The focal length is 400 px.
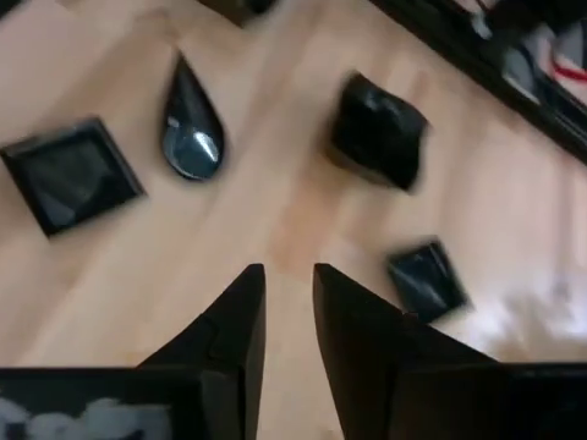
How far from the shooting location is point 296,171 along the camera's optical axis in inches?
12.40

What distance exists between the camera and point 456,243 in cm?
36.8

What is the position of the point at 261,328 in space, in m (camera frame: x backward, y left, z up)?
(-0.080, 0.007, -0.022)

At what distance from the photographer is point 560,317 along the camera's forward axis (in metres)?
0.397

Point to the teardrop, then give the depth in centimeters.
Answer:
(191,122), 26.8 centimeters

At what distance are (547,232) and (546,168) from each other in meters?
0.086

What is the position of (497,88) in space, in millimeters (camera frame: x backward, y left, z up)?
(-469, -229, 149)

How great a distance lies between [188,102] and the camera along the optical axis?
27.0 centimetres

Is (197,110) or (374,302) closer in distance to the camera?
(374,302)

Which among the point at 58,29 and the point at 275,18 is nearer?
the point at 58,29

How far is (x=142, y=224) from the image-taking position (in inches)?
9.68

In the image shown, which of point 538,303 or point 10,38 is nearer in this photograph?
point 10,38

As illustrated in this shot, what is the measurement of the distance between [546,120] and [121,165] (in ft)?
1.559

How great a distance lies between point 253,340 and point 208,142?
0.220 metres

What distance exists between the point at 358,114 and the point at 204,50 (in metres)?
0.134

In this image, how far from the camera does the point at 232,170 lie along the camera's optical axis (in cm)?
28.9

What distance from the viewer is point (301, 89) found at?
0.346 meters

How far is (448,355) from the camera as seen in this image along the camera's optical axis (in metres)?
0.062
